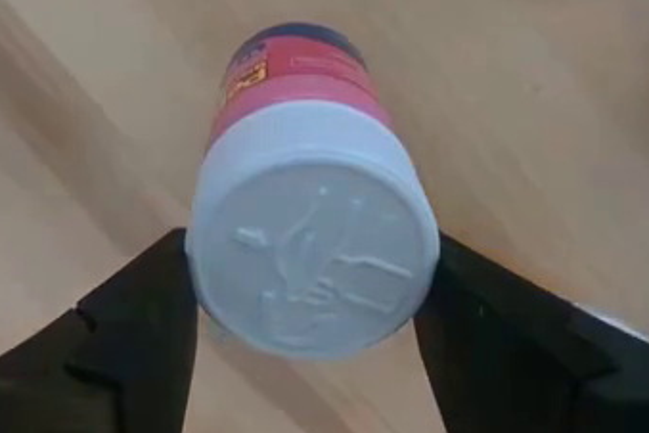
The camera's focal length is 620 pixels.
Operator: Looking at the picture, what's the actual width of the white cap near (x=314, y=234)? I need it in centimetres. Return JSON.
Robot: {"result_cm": 4}
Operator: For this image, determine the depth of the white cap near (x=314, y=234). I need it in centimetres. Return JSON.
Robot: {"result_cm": 9}
